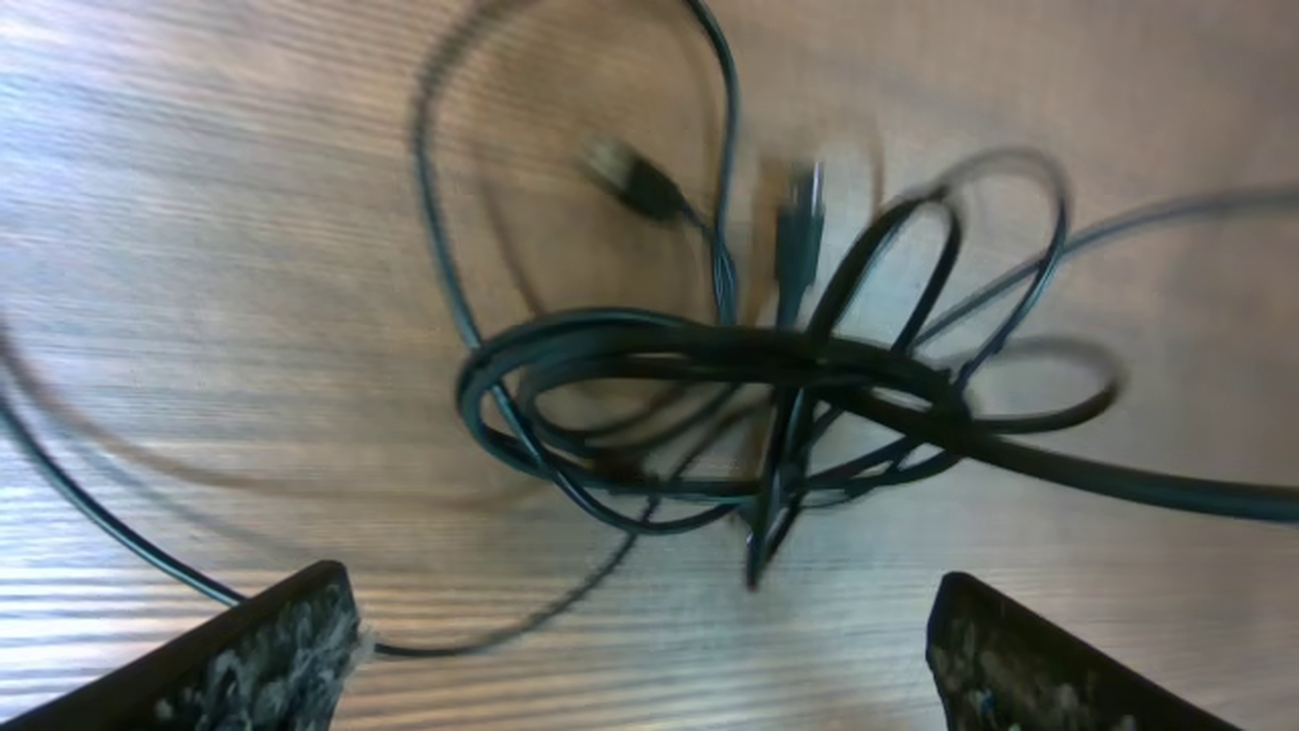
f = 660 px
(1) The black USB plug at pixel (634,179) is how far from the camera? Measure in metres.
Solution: Looks like 0.196 m.
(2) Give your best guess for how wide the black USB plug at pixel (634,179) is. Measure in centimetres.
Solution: Looks like 1.4 cm.
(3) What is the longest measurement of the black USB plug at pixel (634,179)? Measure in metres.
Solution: Roughly 0.035 m at its longest.
